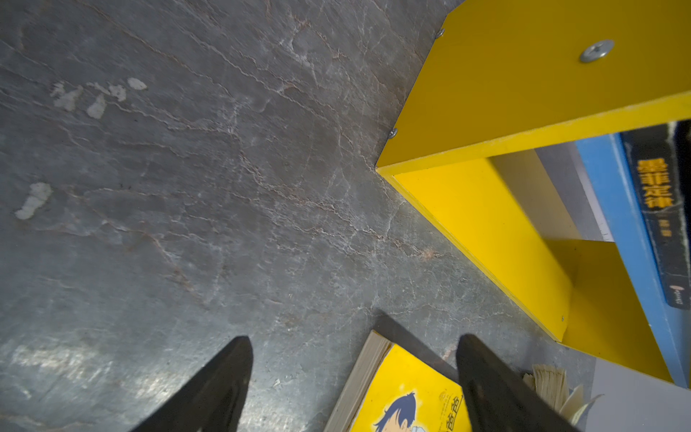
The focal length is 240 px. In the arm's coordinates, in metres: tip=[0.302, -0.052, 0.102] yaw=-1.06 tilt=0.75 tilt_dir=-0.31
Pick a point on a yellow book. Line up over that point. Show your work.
Yellow book: at (397, 396)
Where the gripper would land: (273, 293)
Error right in the picture: about 0.099 m
Error up in the picture: about -0.094 m
Picture right, in the arm's axes = (cos(yaw), sin(yaw)) = (cos(-1.06), sin(-1.06)) = (0.489, -0.872)
Picture up, in the arm's axes = (-sin(yaw), cos(yaw)) = (0.872, 0.489)
Move = error right * picture right + error up * picture up = 0.099 * (0.489, -0.872) + (-0.094) * (0.872, 0.489) = (-0.034, -0.132) m
Goal = tip + move = (0.302, -0.052) + (-0.034, -0.132) = (0.268, -0.184) m
Length of the move = sqrt((-0.034)^2 + (-0.132)^2) = 0.136 m
Lined up before moving (within 0.02 m)? 0.136 >= 0.02, so no
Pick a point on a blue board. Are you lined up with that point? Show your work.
Blue board: at (601, 150)
Where the gripper would land: (273, 293)
Error right in the picture: about 0.101 m
Error up in the picture: about 0.076 m
Picture right, in the arm's axes = (cos(yaw), sin(yaw)) = (cos(-1.06), sin(-1.06)) = (0.489, -0.872)
Picture up, in the arm's axes = (-sin(yaw), cos(yaw)) = (0.872, 0.489)
Move = error right * picture right + error up * picture up = 0.101 * (0.489, -0.872) + 0.076 * (0.872, 0.489) = (0.116, -0.051) m
Goal = tip + move = (0.302, -0.052) + (0.116, -0.051) = (0.418, -0.103) m
Length of the move = sqrt(0.116^2 + (-0.051)^2) = 0.127 m
Lined up (within 0.02 m)? 0.127 >= 0.02, so no
